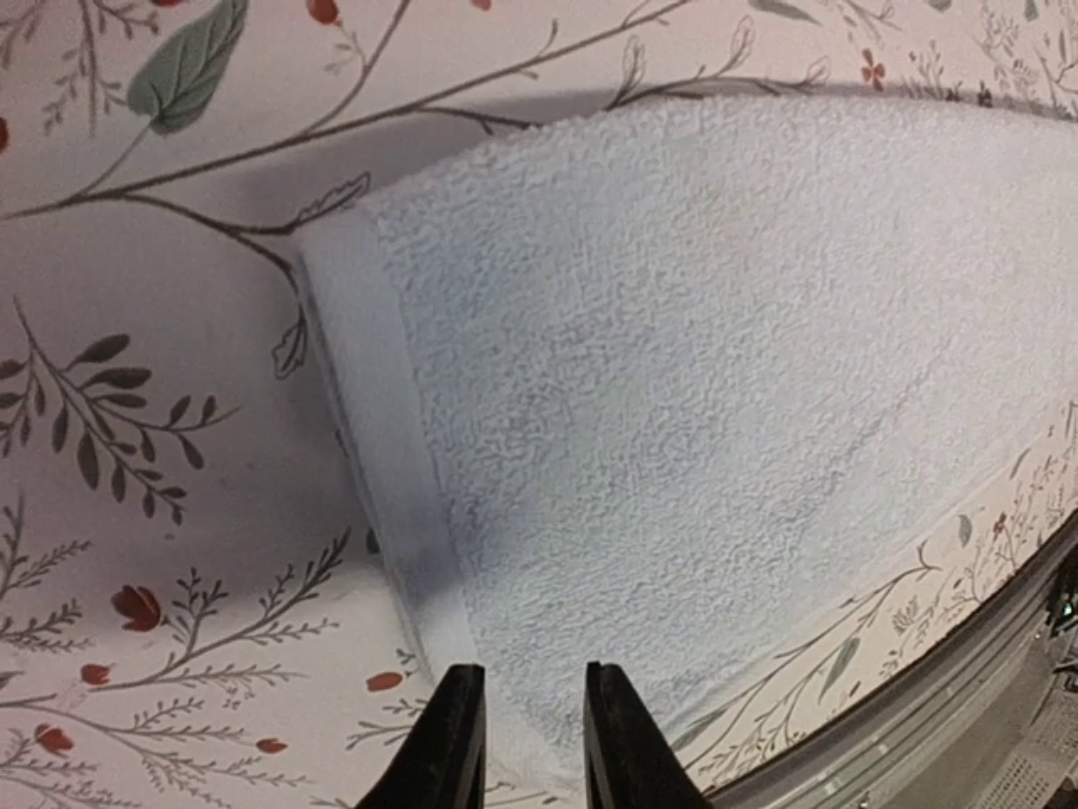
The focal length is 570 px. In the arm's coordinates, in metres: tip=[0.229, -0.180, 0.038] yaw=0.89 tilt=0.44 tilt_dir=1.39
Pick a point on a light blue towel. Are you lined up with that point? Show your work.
Light blue towel: at (676, 358)
Where the gripper would land: (478, 594)
Error right in the picture ≈ 0.049 m
Error up in the picture ≈ 0.050 m
Picture right, in the arm's axes = (cos(yaw), sin(yaw)) = (cos(0.89), sin(0.89)) = (0.629, 0.777)
Picture up, in the arm's axes = (-sin(yaw), cos(yaw)) = (-0.777, 0.629)
Move = error right × picture right + error up × picture up = 0.049 × (0.629, 0.777) + 0.050 × (-0.777, 0.629) = (-0.008, 0.070) m
New position = tip + move = (0.229, -0.180) + (-0.008, 0.070) = (0.221, -0.110) m
Length of the move = √((-0.008)² + 0.070²) = 0.070 m
Lined up (within 0.02 m)? 0.070 ≥ 0.02, so no
